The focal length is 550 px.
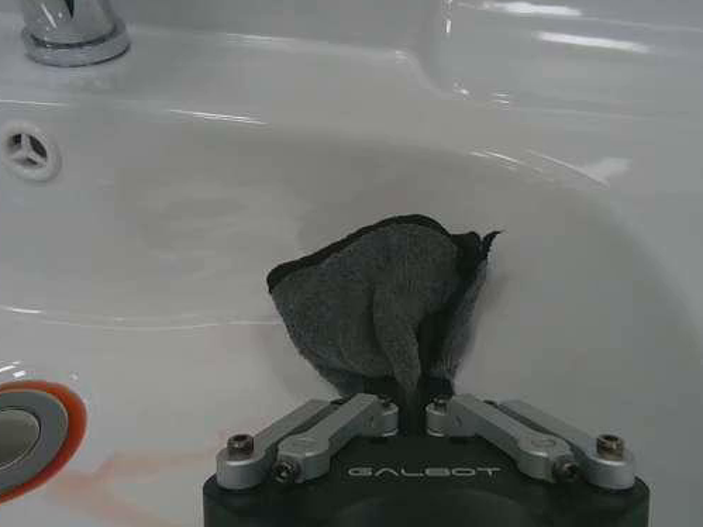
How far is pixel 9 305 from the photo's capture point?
31.2cm

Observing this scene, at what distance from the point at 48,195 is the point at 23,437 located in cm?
12.1

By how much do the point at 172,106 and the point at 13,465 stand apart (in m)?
0.19

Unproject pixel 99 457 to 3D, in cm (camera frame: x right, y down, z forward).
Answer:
(-12.2, 9.4, 27.2)

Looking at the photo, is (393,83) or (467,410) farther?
(393,83)

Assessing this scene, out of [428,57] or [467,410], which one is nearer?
[467,410]

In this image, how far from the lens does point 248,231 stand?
28.4 centimetres

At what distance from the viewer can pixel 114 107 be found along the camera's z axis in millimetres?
262

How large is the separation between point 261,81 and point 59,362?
18.5 cm

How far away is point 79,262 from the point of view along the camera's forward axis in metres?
0.30

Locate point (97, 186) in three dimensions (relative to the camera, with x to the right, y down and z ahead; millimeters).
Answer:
(-126, -38, 279)

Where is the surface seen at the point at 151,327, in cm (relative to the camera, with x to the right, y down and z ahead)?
(-11.0, 3.5, 31.0)

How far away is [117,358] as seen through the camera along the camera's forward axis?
304 millimetres

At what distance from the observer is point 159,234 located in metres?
0.29

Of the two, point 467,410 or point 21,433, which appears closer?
point 467,410

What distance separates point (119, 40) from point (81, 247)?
11.2cm

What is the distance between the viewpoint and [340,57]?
0.30m

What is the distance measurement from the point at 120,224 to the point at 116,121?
54mm

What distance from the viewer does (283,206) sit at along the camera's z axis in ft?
0.90

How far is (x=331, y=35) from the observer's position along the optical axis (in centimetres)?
30.5

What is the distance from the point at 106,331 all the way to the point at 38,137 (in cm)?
10.7
